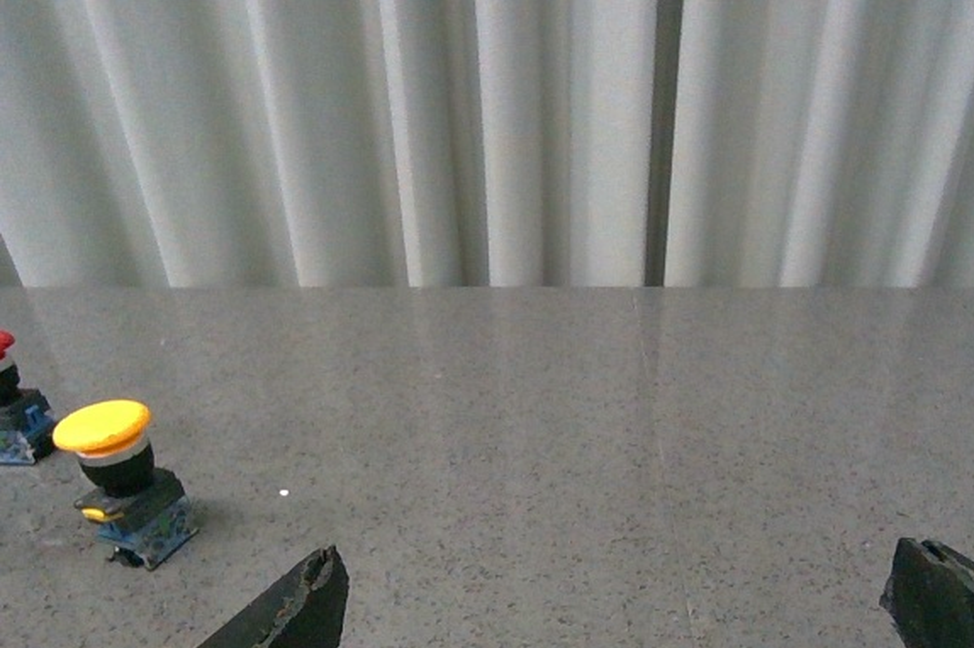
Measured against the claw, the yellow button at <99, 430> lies left.
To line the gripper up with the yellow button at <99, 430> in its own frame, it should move 20.3 cm to the left and 8.4 cm down.
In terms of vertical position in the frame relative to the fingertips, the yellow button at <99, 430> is further up.
